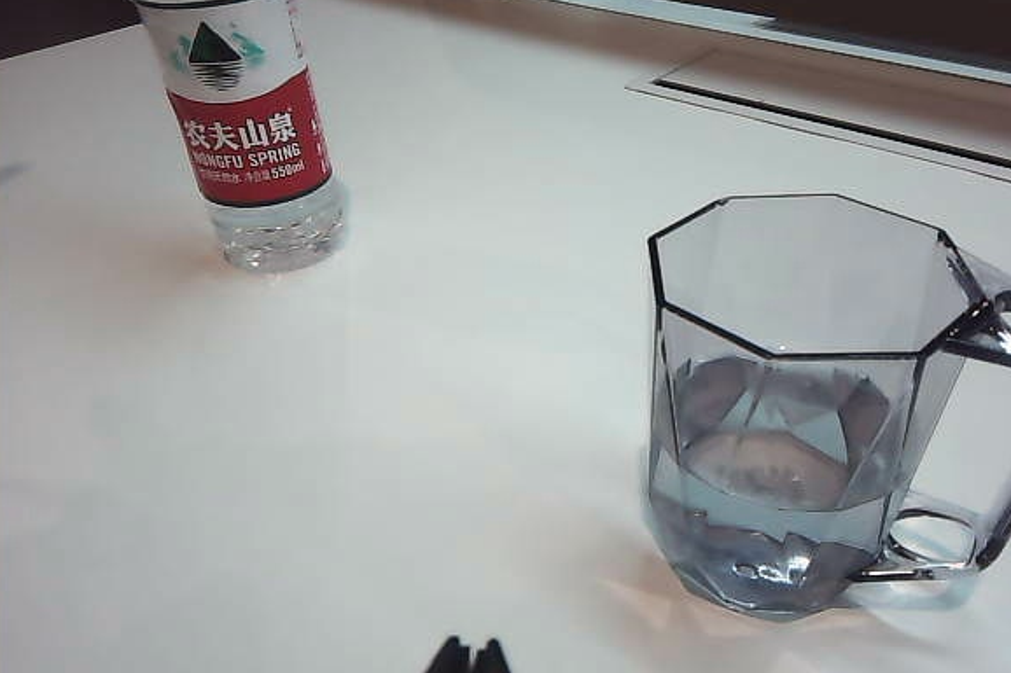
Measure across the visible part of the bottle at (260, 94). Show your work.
Actual size ≈ 6.2 cm
Edges: (176, 115), (312, 82)
Apparent size = √((312 - 176)² + (115 - 82)²) = 140 px
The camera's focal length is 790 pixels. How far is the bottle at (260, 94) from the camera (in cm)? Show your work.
Depth = focal length × actual size / apparent size = 790 × 6.2 / 140 = 35.0 cm
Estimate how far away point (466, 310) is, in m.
0.374
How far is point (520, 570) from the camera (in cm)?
25.7
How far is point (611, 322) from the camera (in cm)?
36.2
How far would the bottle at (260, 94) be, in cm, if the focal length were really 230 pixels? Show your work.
Depth = focal length × actual size / apparent size = 230 × 6.2 / 140 = 10.2 cm
